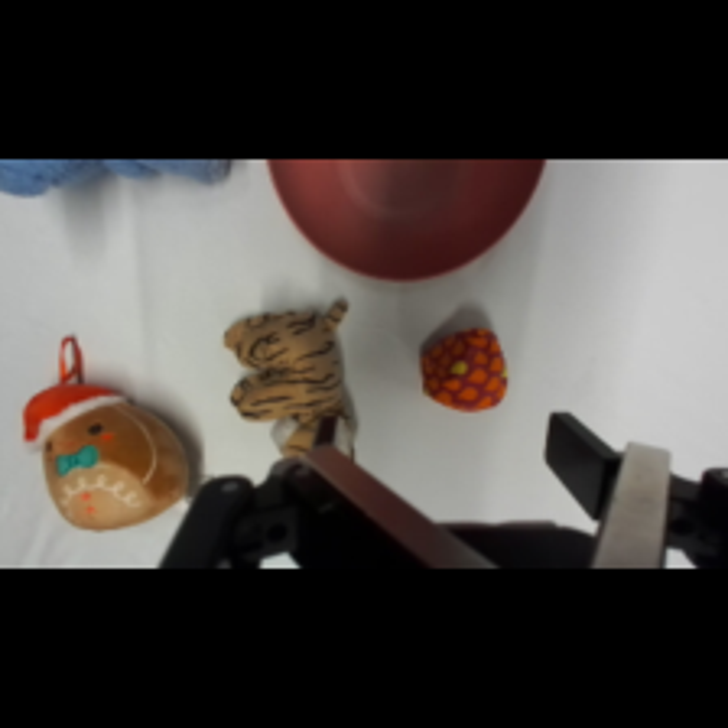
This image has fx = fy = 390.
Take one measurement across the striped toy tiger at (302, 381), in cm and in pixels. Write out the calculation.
Physical size ≈ 8.5 cm
Edges: (234, 389), (340, 377)
Size in pixels = sqrt((340 - 234)^2 + (389 - 377)^2) = 107 px
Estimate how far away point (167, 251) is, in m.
0.311
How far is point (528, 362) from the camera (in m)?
0.332
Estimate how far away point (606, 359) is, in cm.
33.1
